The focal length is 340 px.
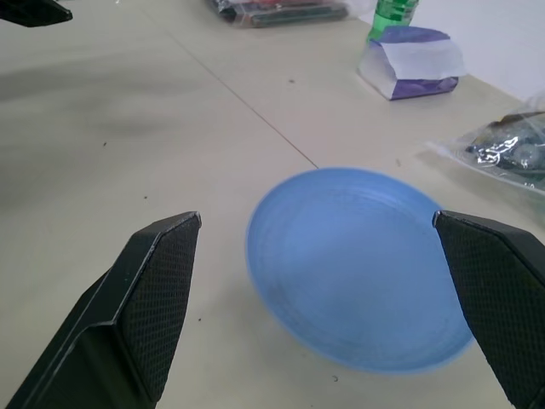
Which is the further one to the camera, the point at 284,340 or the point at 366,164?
the point at 366,164

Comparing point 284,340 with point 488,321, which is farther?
point 284,340

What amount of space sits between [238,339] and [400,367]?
11.0cm

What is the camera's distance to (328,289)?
0.270 meters

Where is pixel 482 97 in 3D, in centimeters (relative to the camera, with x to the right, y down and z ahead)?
(34.4, -17.1, 53.3)

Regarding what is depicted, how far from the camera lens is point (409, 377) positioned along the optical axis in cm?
22.7

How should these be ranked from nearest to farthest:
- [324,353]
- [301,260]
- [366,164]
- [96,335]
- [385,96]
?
[96,335], [324,353], [301,260], [366,164], [385,96]

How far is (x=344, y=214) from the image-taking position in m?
0.330

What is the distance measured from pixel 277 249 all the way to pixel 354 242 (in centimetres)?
7.3

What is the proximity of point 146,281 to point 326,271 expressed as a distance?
0.232m

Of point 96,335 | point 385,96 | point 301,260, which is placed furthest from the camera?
point 385,96

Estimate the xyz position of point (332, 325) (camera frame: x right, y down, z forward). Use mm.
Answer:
(47, 89, 244)

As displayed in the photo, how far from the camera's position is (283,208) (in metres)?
0.325

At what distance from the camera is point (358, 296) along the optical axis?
10.57 inches

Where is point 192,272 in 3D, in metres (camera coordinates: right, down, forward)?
(-0.022, 0.019, 0.096)

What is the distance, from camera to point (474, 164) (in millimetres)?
351

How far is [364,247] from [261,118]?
0.227 meters

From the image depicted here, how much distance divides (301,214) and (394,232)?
9.0cm

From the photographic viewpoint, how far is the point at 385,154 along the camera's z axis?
40.9 centimetres

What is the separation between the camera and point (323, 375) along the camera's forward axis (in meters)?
0.224

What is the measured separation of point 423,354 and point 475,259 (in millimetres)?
181

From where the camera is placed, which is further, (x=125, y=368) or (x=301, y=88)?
(x=301, y=88)

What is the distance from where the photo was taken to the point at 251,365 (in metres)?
0.222
